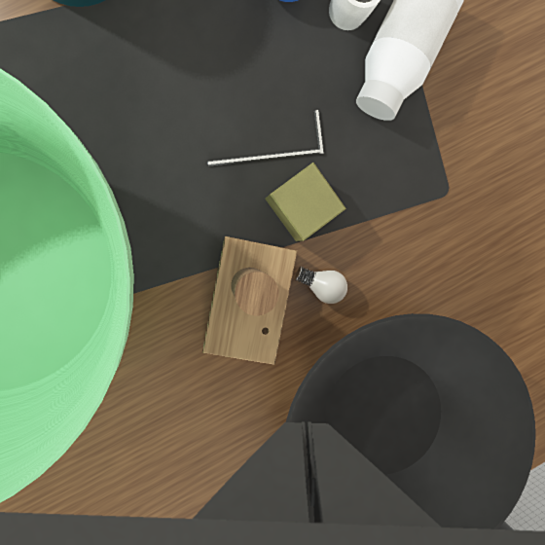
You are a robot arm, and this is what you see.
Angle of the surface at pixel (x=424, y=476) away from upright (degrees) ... 41
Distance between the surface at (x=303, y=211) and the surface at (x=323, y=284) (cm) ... 5.5
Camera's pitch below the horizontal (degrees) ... 82
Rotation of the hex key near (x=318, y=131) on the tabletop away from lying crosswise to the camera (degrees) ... 7
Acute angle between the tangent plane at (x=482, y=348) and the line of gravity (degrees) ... 27
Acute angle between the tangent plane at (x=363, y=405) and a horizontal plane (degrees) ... 0
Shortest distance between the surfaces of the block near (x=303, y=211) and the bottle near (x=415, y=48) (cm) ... 5.7
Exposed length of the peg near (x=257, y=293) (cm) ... 5.6
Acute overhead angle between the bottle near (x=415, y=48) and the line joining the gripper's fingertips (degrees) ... 65
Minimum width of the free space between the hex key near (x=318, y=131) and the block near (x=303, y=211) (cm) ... 1.0
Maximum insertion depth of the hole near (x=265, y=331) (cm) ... 0.6
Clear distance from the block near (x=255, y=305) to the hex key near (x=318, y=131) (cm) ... 5.2
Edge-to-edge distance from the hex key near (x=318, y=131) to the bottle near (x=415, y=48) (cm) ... 2.8
